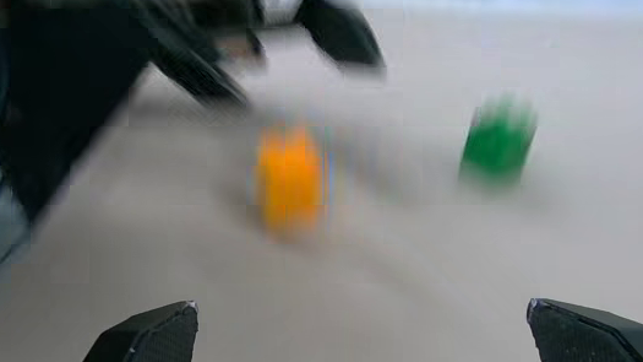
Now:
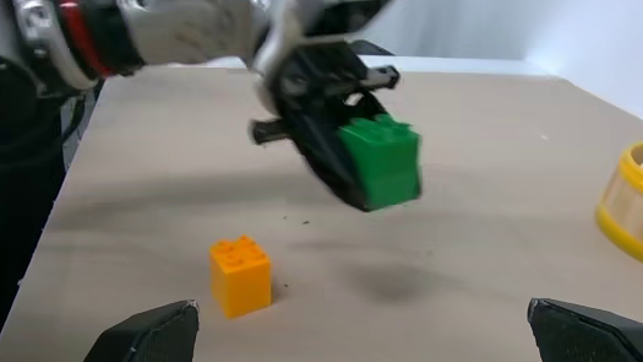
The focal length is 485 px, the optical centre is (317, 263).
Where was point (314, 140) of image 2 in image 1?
moved
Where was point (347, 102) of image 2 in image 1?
moved
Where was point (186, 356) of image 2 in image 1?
on the gripper
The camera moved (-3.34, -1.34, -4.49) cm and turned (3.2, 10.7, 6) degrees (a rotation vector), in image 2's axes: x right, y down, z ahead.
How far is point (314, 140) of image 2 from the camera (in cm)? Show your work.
In image 1: it moved, so can't triangulate
Depth by eye: about 27.3 cm
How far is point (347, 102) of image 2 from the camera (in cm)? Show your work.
In image 1: it moved, so can't triangulate
Depth by eye: about 29.8 cm
